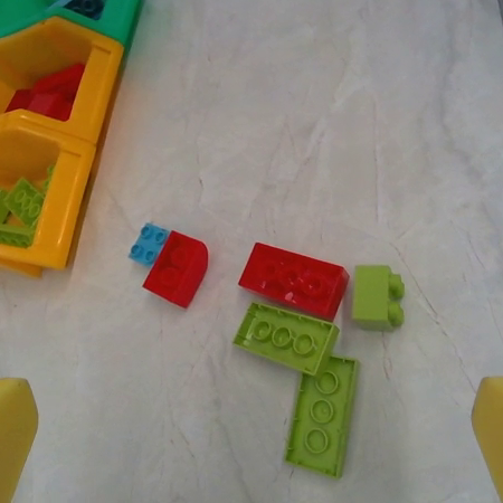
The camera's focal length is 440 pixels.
Suppose I mirror this picture across its horizontal axis. Would the tiny light blue brick seen at x=150, y=243 then appear on the left or right?
=> Left.
From the camera's view, to catch the tiny light blue brick seen at x=150, y=243 before it topples sideways into the small lime green block seen at x=376, y=299, put the support on its left or right side?
=> Right.
If the box drawn around the red rectangular brick seen at x=293, y=281 is expanded until it covers the red rounded brick seen at x=178, y=269 too, which vertical edge of the box stays where it was, the left or right one?
=> Right.
Which side of the red rectangular brick seen at x=293, y=281 would I tap, right or left as seen in the image, to move it closer to the red rounded brick seen at x=178, y=269?
=> Right.
